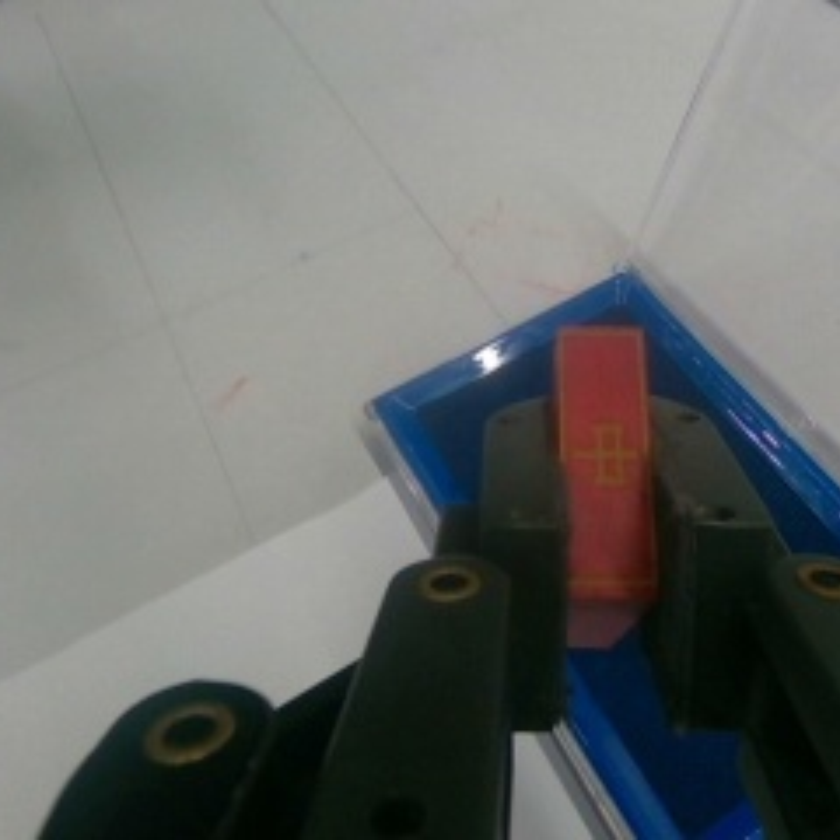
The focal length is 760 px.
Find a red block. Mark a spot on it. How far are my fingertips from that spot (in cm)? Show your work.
Where the fingertips would meet: at (583, 463), depth ≈ 11.2 cm
Red block: at (600, 351), depth ≈ 10.0 cm
Forward = object depth − fingertip depth = 10.0 − 11.2 = -1.2 cm
Right of the fingertips ≈ 0.1 cm
Down from the fingertips ≈ -1.5 cm
Total distance = √(forward² + right² + down²) = √((-1.2)² + 0.1² + (-1.5)²) = 1.9 cm
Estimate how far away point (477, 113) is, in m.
0.289
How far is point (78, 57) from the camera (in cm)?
33.1
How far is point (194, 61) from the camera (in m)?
0.323
